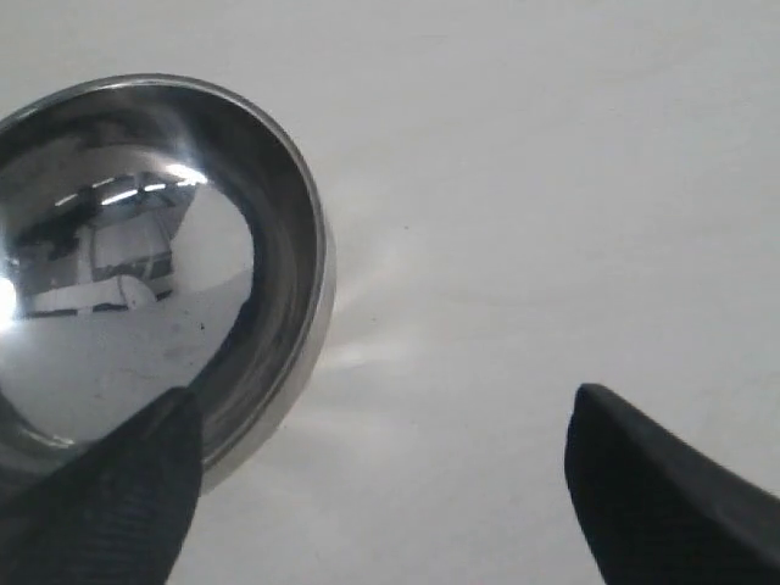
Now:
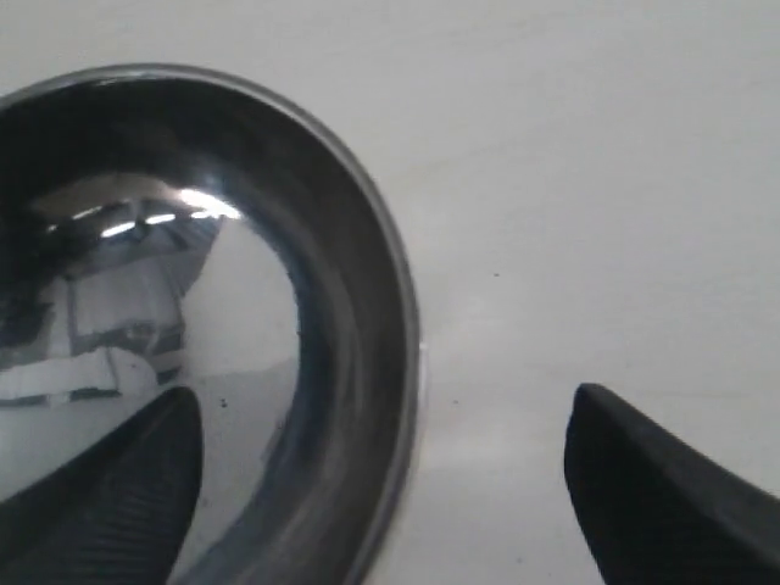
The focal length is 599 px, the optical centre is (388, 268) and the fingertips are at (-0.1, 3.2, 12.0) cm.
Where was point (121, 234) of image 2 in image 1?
[127, 198]
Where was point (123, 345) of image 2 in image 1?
[129, 273]
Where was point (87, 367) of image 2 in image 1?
[104, 289]
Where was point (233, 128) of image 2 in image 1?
[207, 121]
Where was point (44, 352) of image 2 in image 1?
[73, 279]
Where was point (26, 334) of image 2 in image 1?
[60, 267]
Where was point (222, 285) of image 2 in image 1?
[199, 231]
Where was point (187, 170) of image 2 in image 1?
[174, 151]
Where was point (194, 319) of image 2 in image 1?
[179, 256]
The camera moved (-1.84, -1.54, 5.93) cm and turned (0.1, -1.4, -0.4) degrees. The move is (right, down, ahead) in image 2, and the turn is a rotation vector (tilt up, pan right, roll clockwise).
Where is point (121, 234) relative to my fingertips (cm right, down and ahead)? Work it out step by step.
Match in image 1: (127, 198)
Lens distortion: small
Without the rotation = (127, 198) rotated by (-0.1, 1.4, 0.4) degrees = (145, 198)
Shift in y = 198 - 234 = -36 px
Pixels from centre = 198 - 268 = -70 px
Depth = (focal length · move down - pixels from centre · move ahead) / shift = (599 · (-1.54) - (-70) · 5.93) / (-36) = (-922.46 - (-415.1)) / (-36) = -507.36 / (-36) = 14.1 cm
Right of the camera = (x - centre x) · depth / focal length = (121 - 388) · 14.1 / 599 = -6.3 cm
Down from the camera = (y - centre y) · depth / focal length = (234 - 268) · 14.1 / 599 = -0.8 cm
Offset = (right, down, depth) - fingertips = (-6.3, -0.8, 14.1) - (-0.1, 3.2, 12.0) = (-6.2, -4.0, 2.1) cm
Would closing now pinch that exact spot? no
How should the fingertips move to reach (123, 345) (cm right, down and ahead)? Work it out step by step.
Match in image 1: (129, 273)
Lens distortion: small
Without the rotation = (129, 273) rotated by (-0.1, 1.4, 0.4) degrees = (146, 272)
Shift in y = 272 - 345 = -73 px
Pixels from centre = 272 - 268 = 4 px
Depth = (focal length · move down - pixels from centre · move ahead) / shift = (599 · (-1.54) - 4 · 5.93) / (-73) = (-922.46 - 23.72) / (-73) = -946.18 / (-73) = 13.0 cm
Right of the camera = (x - centre x) · depth / focal length = (123 - 388) · 13.0 / 599 = -5.8 cm
Down from the camera = (y - centre y) · depth / focal length = (345 - 268) · 13.0 / 599 = 1.7 cm
Offset = (right, down, depth) - fingertips = (-5.8, 1.7, 13.0) - (-0.1, 3.2, 12.0) = (-5.7, -1.5, 1.0) cm
Would closing now pinch that exact spot? no
